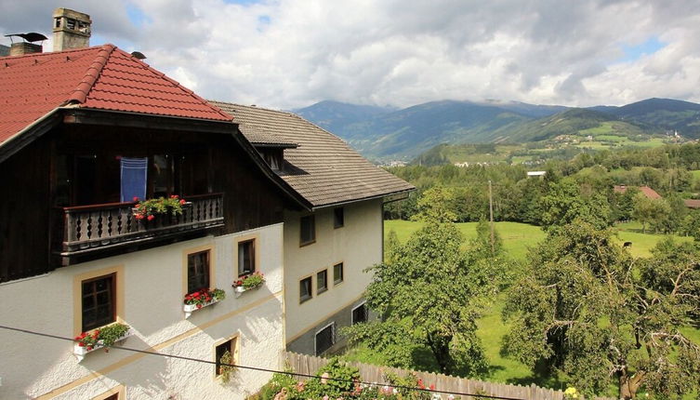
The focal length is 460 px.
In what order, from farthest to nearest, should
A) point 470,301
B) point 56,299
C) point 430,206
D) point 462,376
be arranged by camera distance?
point 430,206 → point 462,376 → point 470,301 → point 56,299

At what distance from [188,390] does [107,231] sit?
5.13m

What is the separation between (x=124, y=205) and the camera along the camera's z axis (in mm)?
9531

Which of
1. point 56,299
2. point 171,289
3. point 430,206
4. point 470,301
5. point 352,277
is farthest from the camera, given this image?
point 430,206

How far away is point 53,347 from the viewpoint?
8867mm

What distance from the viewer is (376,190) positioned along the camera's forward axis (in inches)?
882

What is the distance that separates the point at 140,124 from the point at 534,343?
1192cm

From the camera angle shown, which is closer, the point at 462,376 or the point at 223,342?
the point at 223,342

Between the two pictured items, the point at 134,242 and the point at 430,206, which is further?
the point at 430,206

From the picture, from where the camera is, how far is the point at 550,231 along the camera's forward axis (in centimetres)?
2953

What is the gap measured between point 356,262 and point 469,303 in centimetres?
952

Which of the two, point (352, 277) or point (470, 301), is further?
point (352, 277)

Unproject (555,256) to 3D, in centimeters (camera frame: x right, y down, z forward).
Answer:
(687, 188, 1546)

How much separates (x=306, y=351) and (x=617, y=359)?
444 inches

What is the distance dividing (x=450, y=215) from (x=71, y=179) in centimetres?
5090

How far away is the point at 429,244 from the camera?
51.3ft

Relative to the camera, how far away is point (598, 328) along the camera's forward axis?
12.5m

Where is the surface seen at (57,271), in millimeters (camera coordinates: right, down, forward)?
(-5647, 1371, 8922)

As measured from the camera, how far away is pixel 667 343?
12117mm

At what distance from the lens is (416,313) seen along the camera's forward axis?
1394cm

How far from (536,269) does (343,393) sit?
772 cm

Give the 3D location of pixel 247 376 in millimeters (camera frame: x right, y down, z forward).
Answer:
(-3150, 5426, 14250)

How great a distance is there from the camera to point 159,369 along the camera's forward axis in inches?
442
